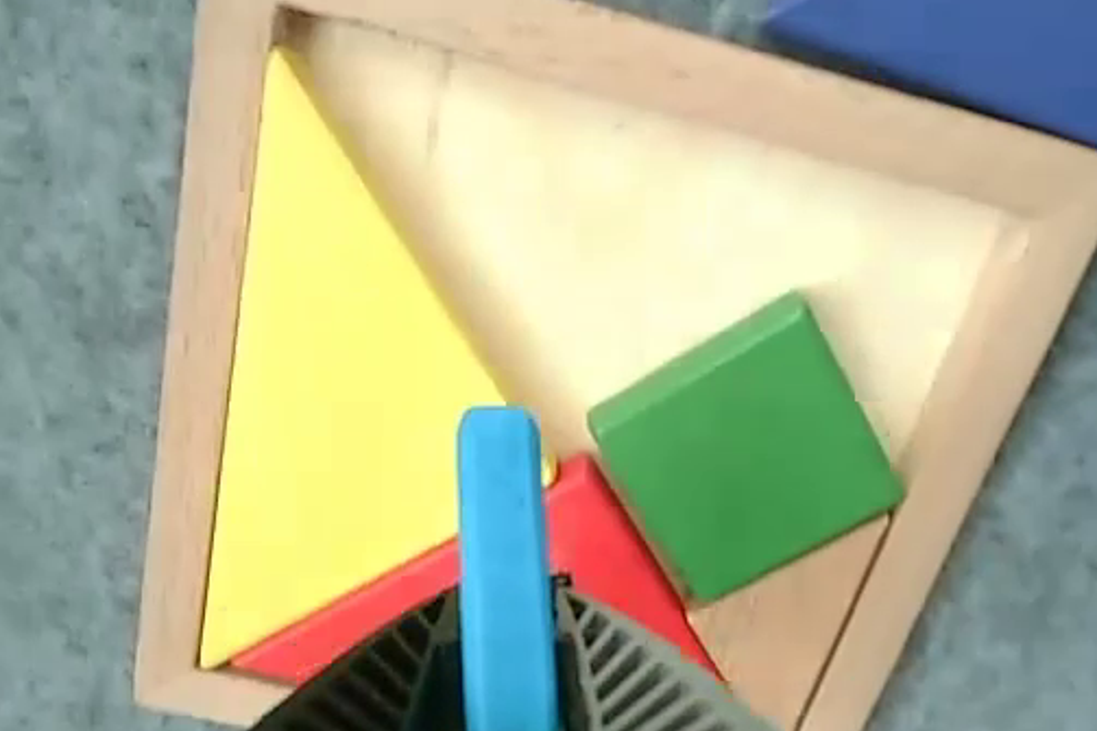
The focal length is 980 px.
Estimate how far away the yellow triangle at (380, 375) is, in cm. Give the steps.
Actual size ≈ 3.8 cm
Opposite edges: (234, 358), (497, 389)
Size in pixels = sqrt((497 - 234)^2 + (389 - 358)^2) = 265 px
Depth = focal length * actual size / size in pixels = 980 * 3.8 / 265 = 14.1 cm
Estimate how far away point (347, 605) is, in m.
0.159
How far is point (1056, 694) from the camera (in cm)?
17.5
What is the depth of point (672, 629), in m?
0.159
